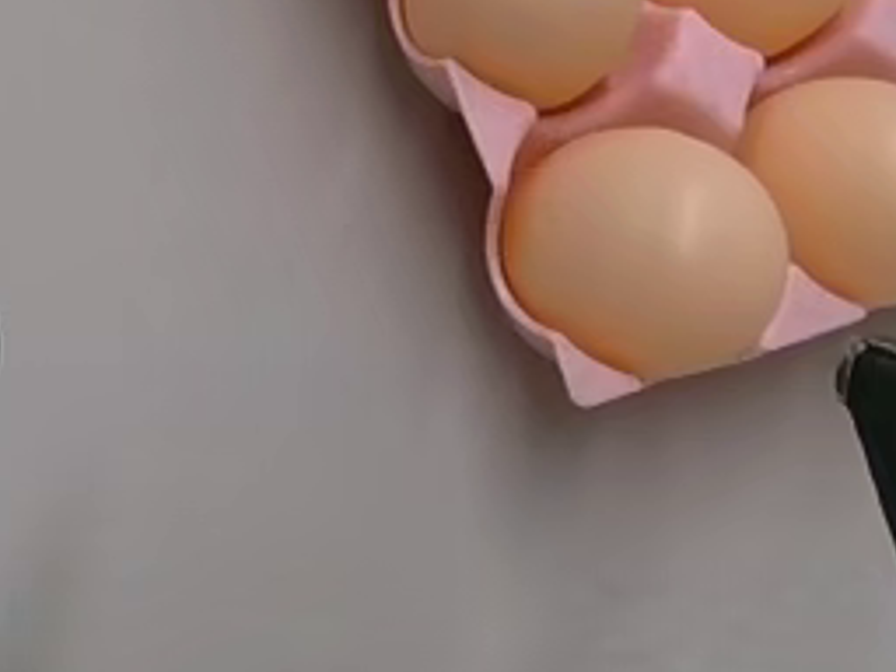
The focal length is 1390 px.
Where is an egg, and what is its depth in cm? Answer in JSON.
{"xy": [645, 246], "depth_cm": 20.1}
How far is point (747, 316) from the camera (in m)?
0.203
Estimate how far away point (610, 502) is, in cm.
22.1
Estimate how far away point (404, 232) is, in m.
0.232
